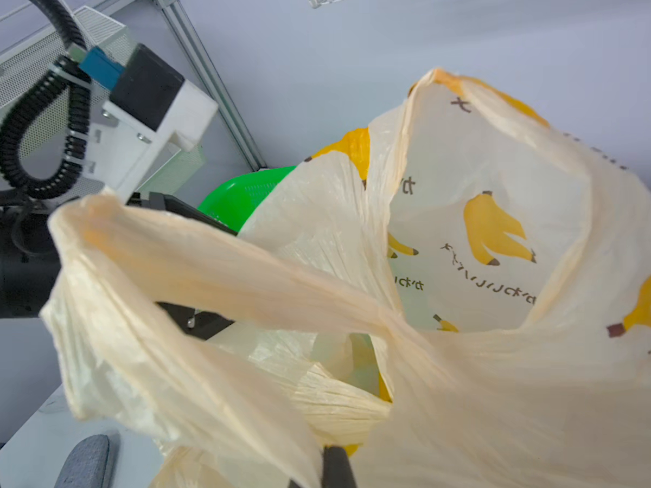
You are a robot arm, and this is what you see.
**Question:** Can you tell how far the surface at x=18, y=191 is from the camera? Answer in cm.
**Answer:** 18.4 cm

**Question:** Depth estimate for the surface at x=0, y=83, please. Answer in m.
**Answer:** 0.529 m

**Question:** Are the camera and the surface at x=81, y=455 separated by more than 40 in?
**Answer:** no

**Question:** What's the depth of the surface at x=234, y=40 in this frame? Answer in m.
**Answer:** 0.681 m

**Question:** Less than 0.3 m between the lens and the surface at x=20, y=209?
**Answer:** yes

